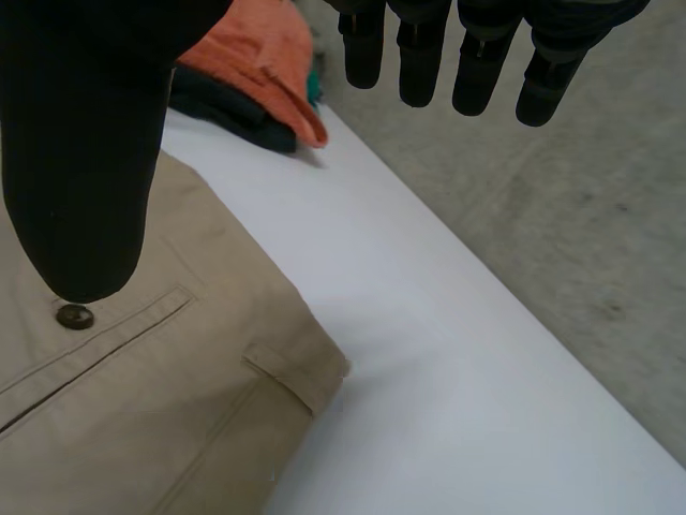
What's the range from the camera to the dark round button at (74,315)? About 19 centimetres.
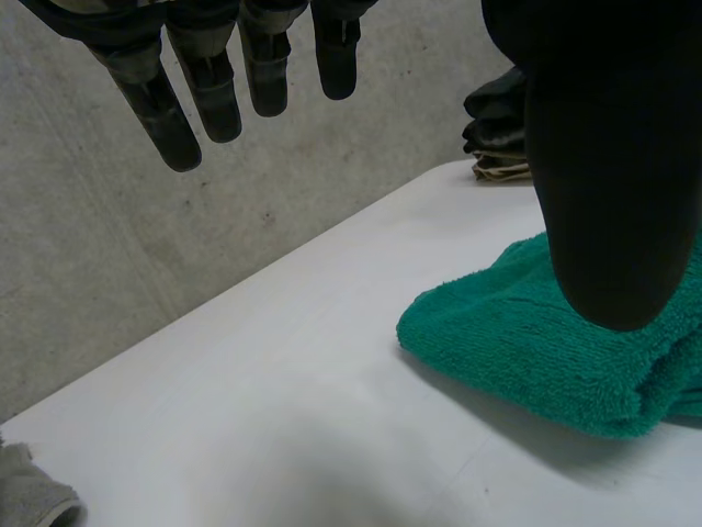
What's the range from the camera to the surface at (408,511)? About 22 centimetres.
